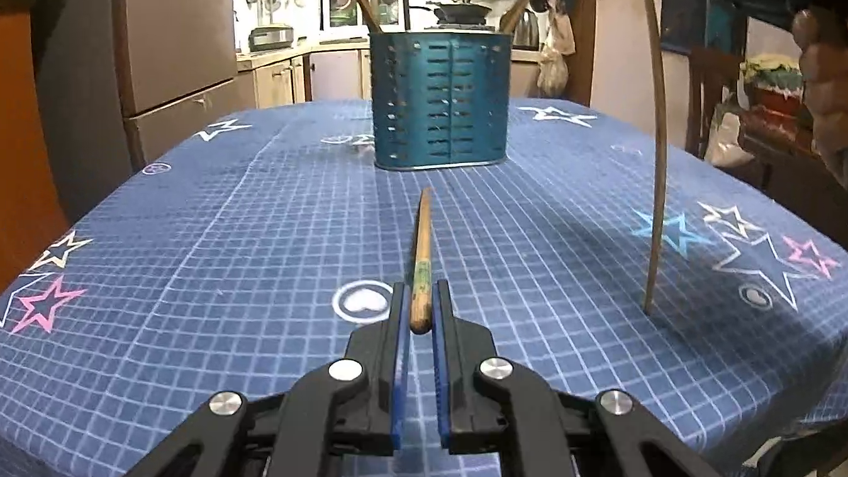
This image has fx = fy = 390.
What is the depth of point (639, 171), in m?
0.392
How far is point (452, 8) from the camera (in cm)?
206.8
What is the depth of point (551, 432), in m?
0.059
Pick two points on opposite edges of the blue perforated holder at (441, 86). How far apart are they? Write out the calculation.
Physical size ≈ 14.2 cm
Edges: (372, 100), (508, 98)
Apparent size = √((508 − 372)² + (100 − 98)²) = 136 px
